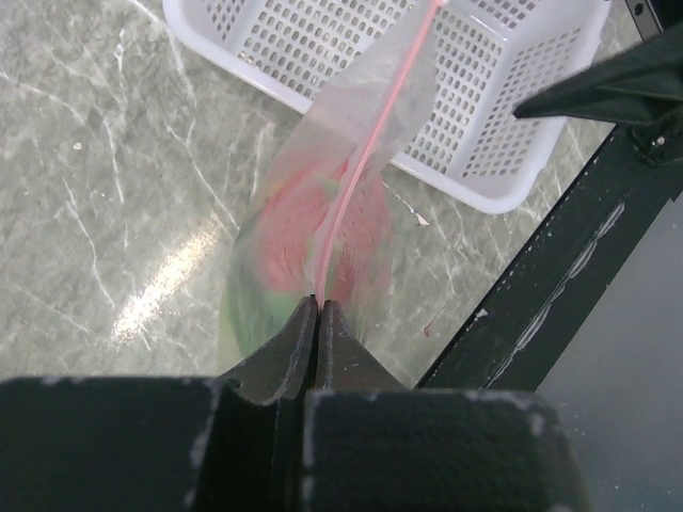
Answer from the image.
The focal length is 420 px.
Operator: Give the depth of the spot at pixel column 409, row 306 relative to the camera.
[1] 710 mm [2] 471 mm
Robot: 2
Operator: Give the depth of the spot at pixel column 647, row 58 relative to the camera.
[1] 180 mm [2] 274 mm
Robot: 1
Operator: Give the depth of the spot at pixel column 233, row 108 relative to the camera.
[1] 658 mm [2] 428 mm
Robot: 2
